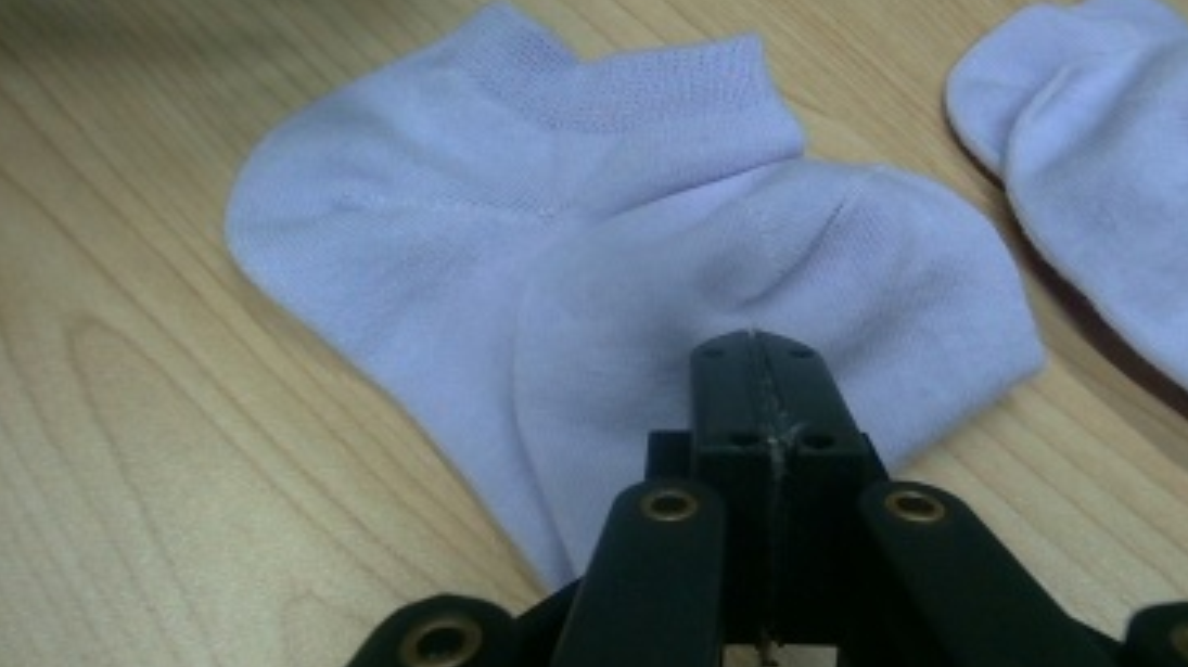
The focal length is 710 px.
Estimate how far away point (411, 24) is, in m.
0.147
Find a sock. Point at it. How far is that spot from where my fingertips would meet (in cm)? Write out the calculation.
Where the fingertips would meet: at (734, 418), depth ≈ 11.2 cm
Sock: at (844, 258), depth ≈ 10.4 cm
Forward = object depth − fingertip depth = 10.4 − 11.2 = -0.8 cm
Right of the fingertips ≈ 1.5 cm
Down from the fingertips ≈ -2.4 cm
Distance = √(forward² + right² + down²) = √((-0.8)² + 1.5² + (-2.4)²) = 2.9 cm
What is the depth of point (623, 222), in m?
0.121
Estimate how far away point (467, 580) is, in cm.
10.1
